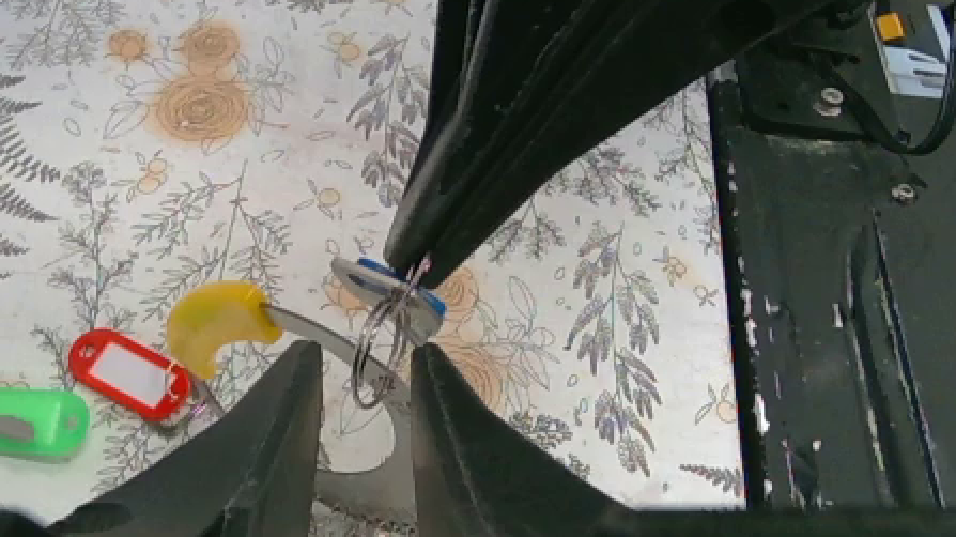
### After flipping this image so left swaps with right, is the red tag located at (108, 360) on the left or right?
right

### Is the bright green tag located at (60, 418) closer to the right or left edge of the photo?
left

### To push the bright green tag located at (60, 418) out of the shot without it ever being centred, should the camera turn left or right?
right

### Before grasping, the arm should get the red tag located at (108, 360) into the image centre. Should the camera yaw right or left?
left

